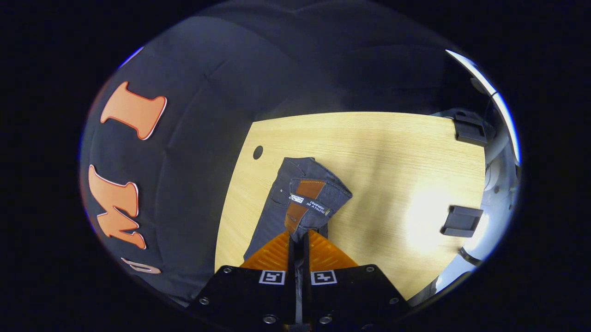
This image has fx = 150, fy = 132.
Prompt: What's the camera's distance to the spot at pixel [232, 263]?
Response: 45.3 cm

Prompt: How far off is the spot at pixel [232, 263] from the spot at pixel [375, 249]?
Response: 55.1 cm

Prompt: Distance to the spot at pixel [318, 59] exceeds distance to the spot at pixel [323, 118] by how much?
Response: 9.5 cm

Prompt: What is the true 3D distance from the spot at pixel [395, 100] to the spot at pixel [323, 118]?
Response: 81.4 cm

